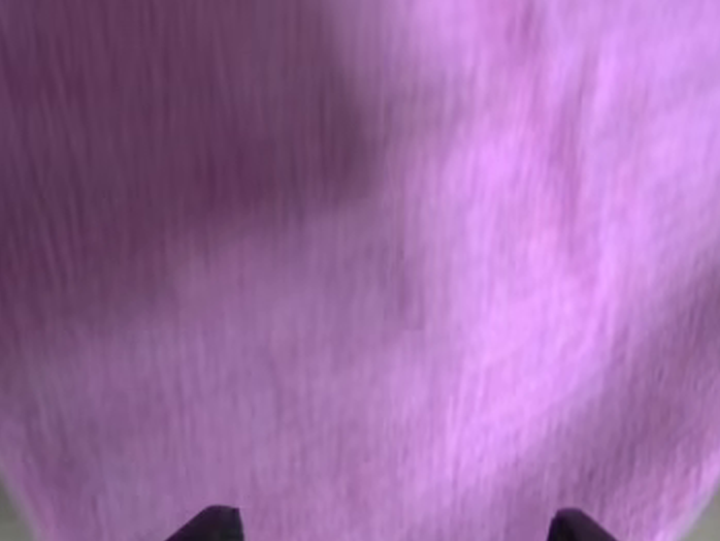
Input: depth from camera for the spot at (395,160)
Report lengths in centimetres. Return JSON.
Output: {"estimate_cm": 16}
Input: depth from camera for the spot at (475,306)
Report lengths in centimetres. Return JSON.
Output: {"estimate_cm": 18}
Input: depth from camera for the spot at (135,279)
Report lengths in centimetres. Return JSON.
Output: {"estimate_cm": 13}
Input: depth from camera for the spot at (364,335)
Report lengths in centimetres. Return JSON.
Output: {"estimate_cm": 16}
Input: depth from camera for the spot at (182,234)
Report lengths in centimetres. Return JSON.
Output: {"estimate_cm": 14}
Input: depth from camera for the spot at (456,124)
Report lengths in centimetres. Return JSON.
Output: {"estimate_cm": 17}
